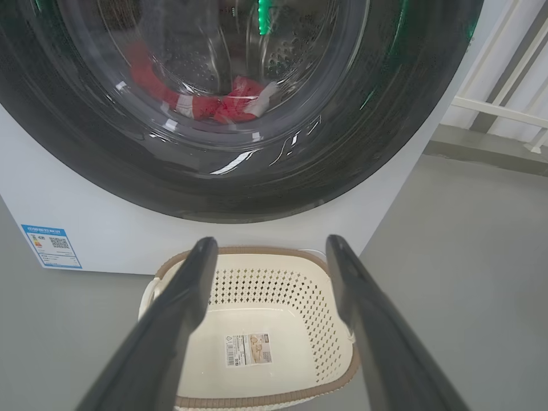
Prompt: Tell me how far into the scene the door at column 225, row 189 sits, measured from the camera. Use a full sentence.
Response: The door at column 225, row 189 sits 35.1 cm from the camera.

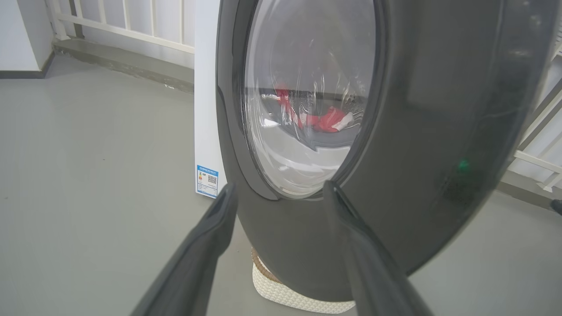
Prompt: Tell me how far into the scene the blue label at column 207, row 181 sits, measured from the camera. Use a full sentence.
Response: The blue label at column 207, row 181 sits 63.3 cm from the camera.

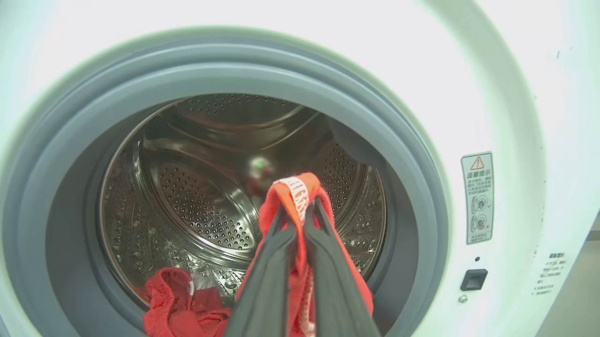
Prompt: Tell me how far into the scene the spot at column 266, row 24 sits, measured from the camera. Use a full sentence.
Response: The spot at column 266, row 24 sits 11.3 cm from the camera.

